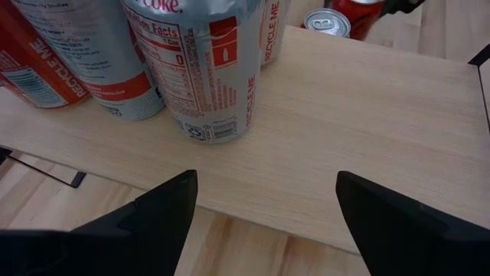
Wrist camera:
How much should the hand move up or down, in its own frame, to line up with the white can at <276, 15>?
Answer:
Up by 7.9 cm
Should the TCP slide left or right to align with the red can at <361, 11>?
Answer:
Right
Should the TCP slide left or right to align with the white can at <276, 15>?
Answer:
Right
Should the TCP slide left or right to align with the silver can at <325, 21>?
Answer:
Right
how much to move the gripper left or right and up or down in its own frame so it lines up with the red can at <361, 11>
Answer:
Right by 13.3 cm and up by 10.2 cm
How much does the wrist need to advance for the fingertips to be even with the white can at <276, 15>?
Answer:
9.9 cm
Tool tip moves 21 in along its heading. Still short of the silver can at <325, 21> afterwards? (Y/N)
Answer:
N
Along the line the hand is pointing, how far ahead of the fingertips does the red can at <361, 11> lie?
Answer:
24.7 cm
